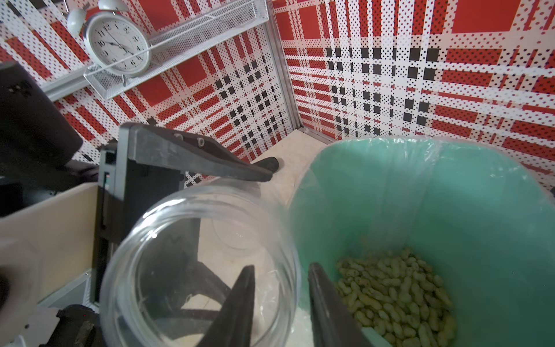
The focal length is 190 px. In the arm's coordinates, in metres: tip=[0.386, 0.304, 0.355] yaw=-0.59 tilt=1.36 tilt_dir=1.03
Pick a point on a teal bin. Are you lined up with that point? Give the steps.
Teal bin: pixel (450, 210)
Where the gripper would land if lowered straight down: (280, 281)
Error right in the image ≈ 0.188 m
Error up in the image ≈ 0.124 m
Image right, in the arm's axes = (cos(yaw), sin(yaw)) = (cos(-0.59), sin(-0.59)) = (0.831, -0.556)
Image up, in the arm's axes = (-sin(yaw), cos(yaw)) = (0.556, 0.831)
Move = error right × image right + error up × image up = 0.188 × (0.831, -0.556) + 0.124 × (0.556, 0.831) = (0.225, -0.001) m
Goal = tip + move = (0.386, 0.304) + (0.225, -0.001) = (0.611, 0.303) m
Length of the move = √(0.225² + (-0.001)²) = 0.225 m
Lined up (within 0.02 m)? 0.225 ≥ 0.02, so no
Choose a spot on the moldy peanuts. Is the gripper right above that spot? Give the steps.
Moldy peanuts: pixel (396, 300)
Where the gripper would land if lowered straight down: (280, 281)
Error right in the image ≈ 0.119 m
Error up in the image ≈ 0.082 m (as if seen from straight overhead; perspective puts the point's pixel below the landing spot)
Image right, in the arm's axes = (cos(yaw), sin(yaw)) = (cos(-0.59), sin(-0.59)) = (0.831, -0.556)
Image up, in the arm's axes = (-sin(yaw), cos(yaw)) = (0.556, 0.831)
Move = error right × image right + error up × image up = 0.119 × (0.831, -0.556) + 0.082 × (0.556, 0.831) = (0.144, 0.002) m
Goal = tip + move = (0.386, 0.304) + (0.144, 0.002) = (0.530, 0.306) m
Length of the move = √(0.144² + 0.002²) = 0.144 m
Lined up (within 0.02 m)? 0.144 ≥ 0.02, so no
